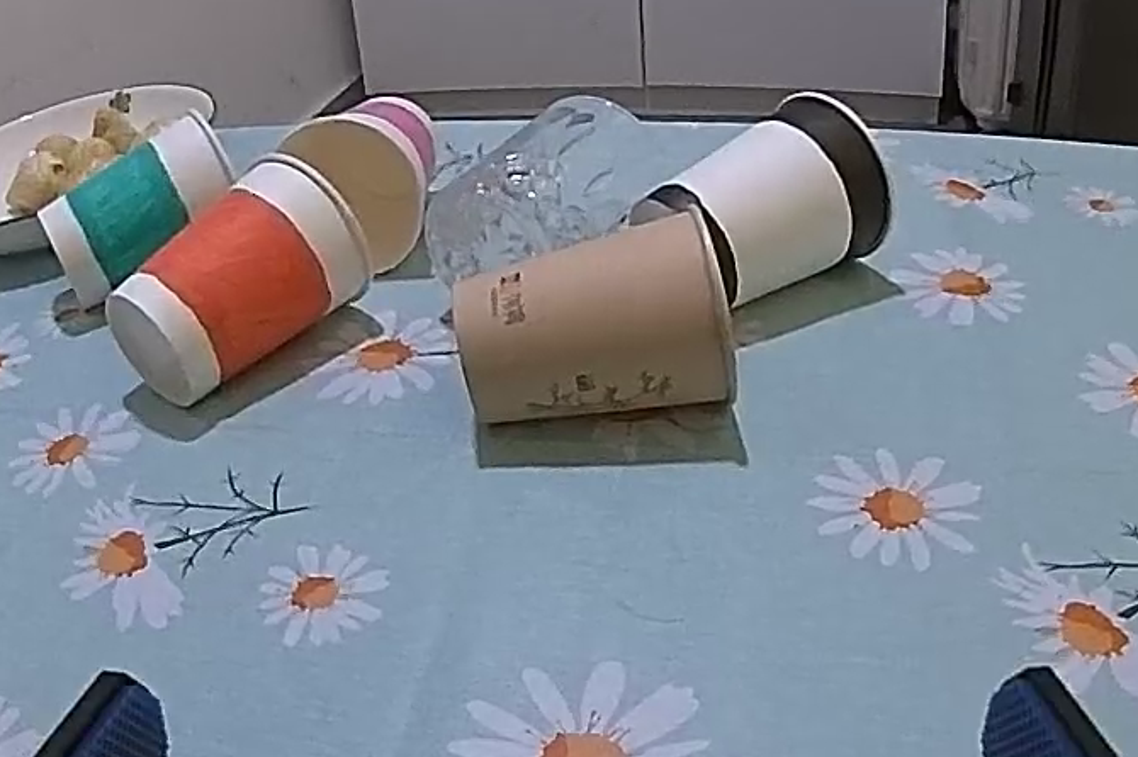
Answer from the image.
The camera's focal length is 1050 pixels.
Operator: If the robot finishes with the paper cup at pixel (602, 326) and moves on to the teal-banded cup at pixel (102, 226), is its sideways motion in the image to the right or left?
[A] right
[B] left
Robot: B
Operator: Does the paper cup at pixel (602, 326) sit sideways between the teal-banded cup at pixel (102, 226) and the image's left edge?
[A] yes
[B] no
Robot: B
